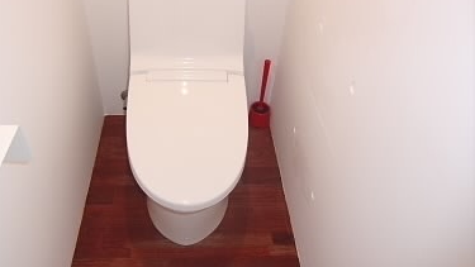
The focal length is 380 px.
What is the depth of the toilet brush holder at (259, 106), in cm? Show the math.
Opposite edges: (265, 59), (260, 128)
True span across the line of sight ≈ 31.7 cm
Span in pixels = √((265 − 260)² + (128 − 59)²) = 69 px
Distance from the camera = focal length × true span / span in pixels = 380 × 31.7 / 69 = 174.6 cm
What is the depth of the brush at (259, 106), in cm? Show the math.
Opposite edges: (265, 59), (262, 128)
True span across the line of sight ≈ 31.7 cm
Span in pixels = √((265 − 262)² + (128 − 59)²) = 69 px
Distance from the camera = focal length × true span / span in pixels = 380 × 31.7 / 69 = 174.6 cm
